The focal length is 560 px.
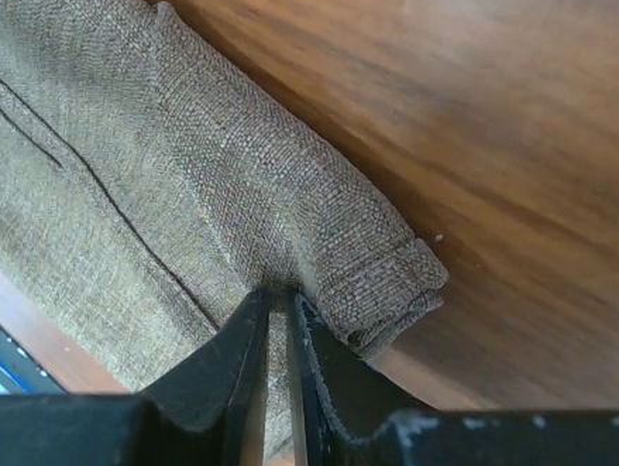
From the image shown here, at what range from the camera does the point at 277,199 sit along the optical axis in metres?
0.12

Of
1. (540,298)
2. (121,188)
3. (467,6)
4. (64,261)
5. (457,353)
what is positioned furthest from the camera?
(64,261)

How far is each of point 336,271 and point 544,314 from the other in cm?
4.2

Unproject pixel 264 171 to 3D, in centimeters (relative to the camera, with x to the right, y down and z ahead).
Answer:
(-1.0, -1.3, 12.2)

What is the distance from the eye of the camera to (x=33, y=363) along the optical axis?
380 millimetres

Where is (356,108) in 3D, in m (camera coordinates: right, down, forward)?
(0.009, -0.025, 0.111)

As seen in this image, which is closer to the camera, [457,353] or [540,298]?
[540,298]

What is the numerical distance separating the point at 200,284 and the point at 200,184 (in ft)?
0.14

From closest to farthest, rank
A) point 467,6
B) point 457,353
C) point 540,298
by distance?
point 467,6, point 540,298, point 457,353

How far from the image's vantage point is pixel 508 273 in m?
0.11

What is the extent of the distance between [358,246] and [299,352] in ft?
0.08

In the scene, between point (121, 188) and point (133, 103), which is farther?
point (121, 188)

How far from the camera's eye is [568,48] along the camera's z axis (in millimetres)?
83

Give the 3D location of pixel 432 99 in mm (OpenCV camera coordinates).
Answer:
(22, -24, 101)

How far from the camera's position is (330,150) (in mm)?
116

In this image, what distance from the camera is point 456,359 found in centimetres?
13.2

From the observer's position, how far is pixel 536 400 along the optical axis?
0.12 m

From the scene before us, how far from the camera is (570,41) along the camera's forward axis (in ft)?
0.27

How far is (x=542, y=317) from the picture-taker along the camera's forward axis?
0.11 meters

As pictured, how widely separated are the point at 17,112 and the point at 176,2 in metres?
0.09

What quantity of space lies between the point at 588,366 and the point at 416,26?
0.242 ft

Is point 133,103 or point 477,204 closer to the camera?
point 477,204
